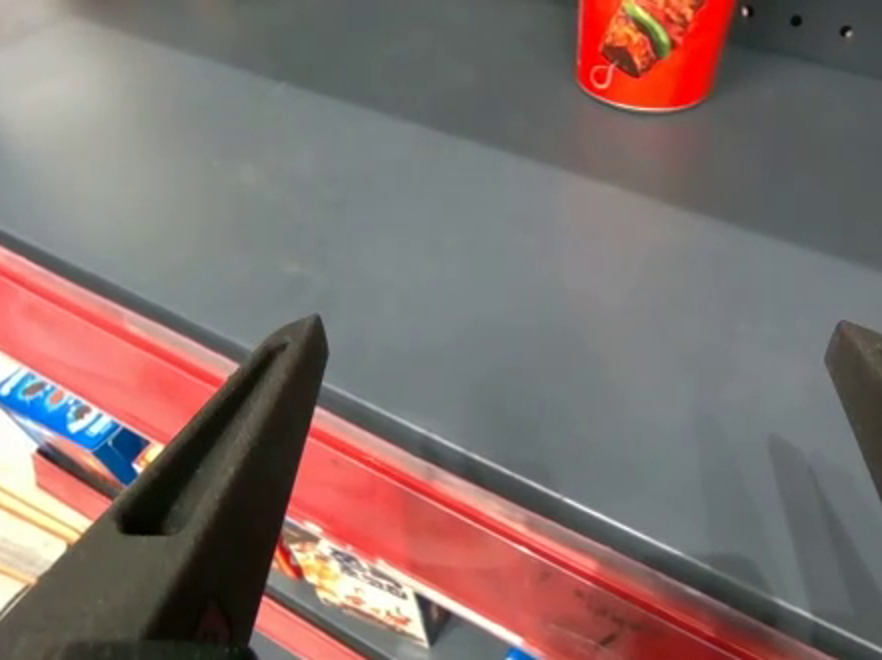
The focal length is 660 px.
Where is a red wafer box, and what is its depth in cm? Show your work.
Location: (651, 41)
Edges: (579, 56), (719, 56)
Size in the image = 719 − 579 = 140 px
Real size ≈ 6.0 cm
Distance = focal length × real size / size in the image = 660 × 6.0 / 140 = 28.3 cm
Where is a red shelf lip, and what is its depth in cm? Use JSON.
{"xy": [603, 617], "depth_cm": 16.4}
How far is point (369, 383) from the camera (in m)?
0.192
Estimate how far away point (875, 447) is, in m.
0.106
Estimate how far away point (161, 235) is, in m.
0.231
